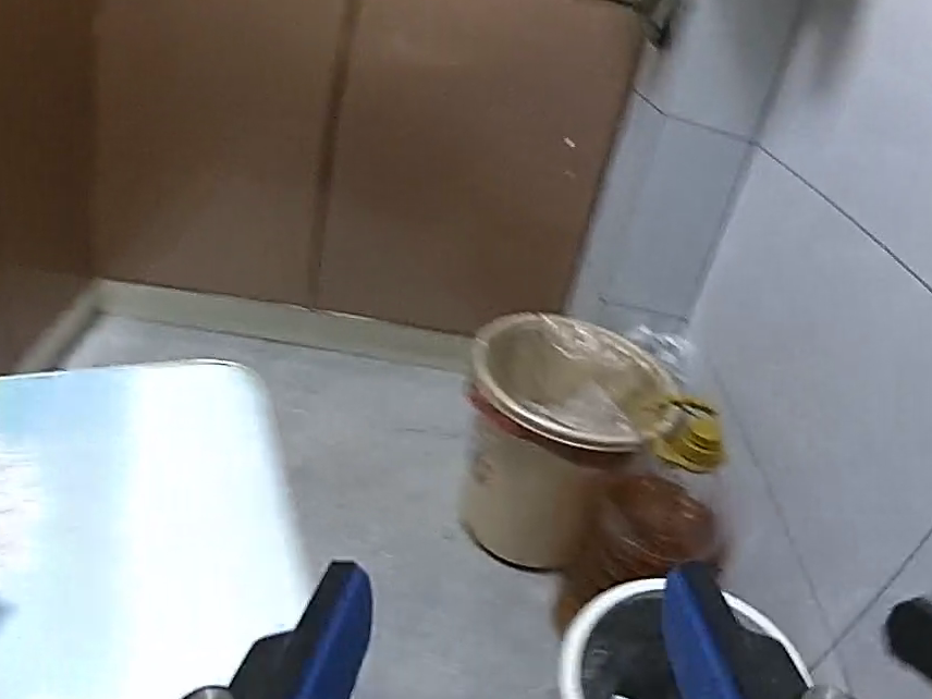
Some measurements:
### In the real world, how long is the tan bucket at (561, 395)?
I'd guess 34.7 cm.

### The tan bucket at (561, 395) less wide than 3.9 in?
no

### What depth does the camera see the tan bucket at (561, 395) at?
The depth is 94.8 cm.

